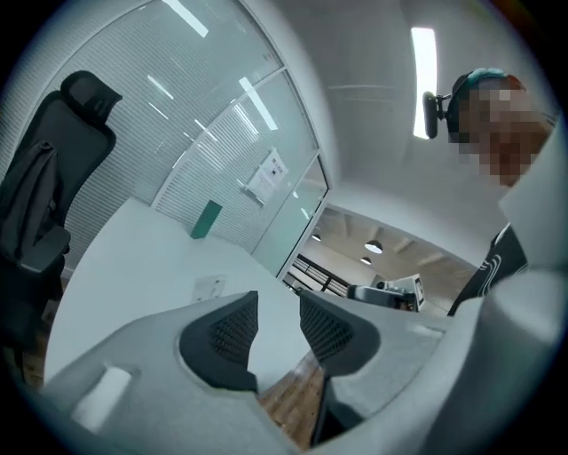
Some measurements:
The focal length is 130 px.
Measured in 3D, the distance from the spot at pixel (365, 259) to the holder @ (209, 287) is 20.3 feet.
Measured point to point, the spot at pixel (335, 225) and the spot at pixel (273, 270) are 13.7 feet apart.
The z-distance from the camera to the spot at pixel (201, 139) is 2.5 feet.
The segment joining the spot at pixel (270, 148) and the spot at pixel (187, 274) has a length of 4.1 feet.
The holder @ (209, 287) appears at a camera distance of 0.8 feet.
